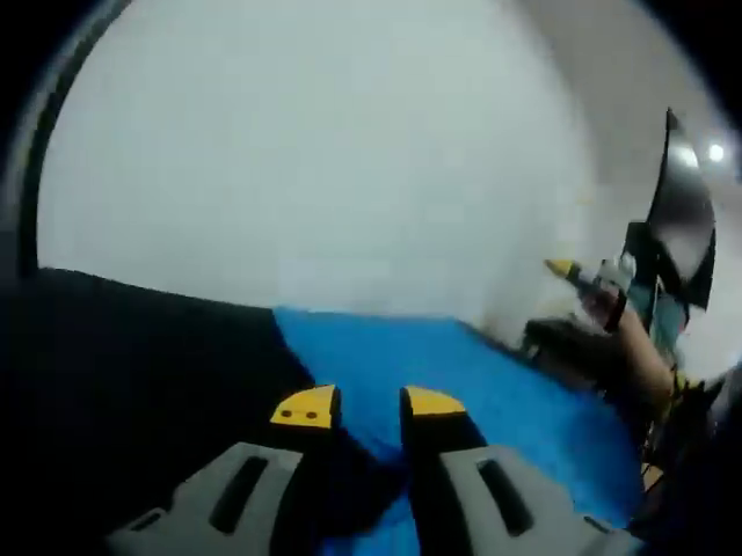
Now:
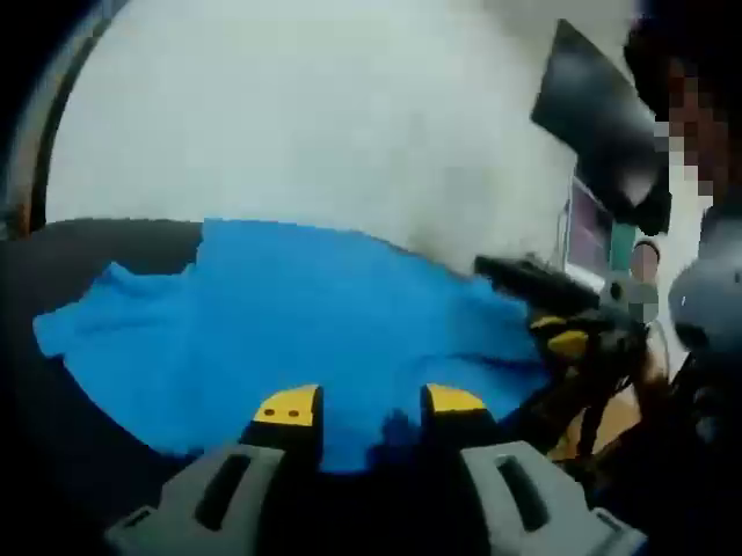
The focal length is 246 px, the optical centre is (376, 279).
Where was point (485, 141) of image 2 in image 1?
[557, 221]
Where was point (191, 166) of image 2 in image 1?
[275, 243]
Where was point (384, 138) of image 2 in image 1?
[488, 226]
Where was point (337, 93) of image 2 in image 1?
[456, 170]
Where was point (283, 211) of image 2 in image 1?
[385, 308]
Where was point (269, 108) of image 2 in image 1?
[385, 178]
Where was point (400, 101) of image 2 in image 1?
[505, 183]
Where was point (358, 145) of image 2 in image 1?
[467, 234]
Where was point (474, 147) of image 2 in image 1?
[550, 229]
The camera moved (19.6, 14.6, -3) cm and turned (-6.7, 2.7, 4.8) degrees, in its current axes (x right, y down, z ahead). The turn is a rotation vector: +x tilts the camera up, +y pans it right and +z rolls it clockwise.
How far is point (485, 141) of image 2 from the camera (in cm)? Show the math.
In image 1: (557, 221)
Lens distortion: too large to triangulate
Estimated depth ~ 68.2 cm
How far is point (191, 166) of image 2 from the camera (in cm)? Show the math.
In image 1: (275, 243)
Lens distortion: too large to triangulate
Estimated depth ~ 33.7 cm
